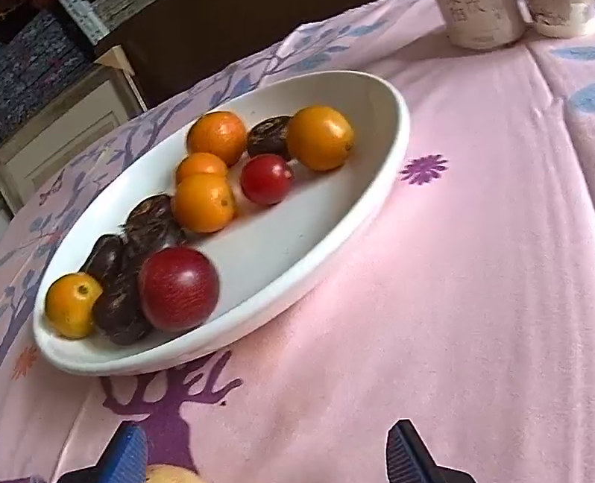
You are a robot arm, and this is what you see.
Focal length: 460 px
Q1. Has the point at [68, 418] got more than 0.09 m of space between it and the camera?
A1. Yes.

